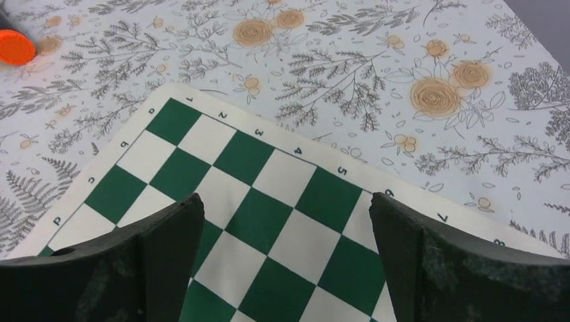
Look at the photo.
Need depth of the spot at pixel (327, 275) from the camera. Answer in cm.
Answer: 18.6 cm
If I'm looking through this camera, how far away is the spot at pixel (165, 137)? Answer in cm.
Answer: 24.2 cm
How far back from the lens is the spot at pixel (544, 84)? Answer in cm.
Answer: 23.6 cm
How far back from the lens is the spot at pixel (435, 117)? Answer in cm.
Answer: 23.0 cm
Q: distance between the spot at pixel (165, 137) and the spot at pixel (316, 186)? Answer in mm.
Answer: 133 mm
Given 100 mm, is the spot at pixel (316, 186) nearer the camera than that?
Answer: no
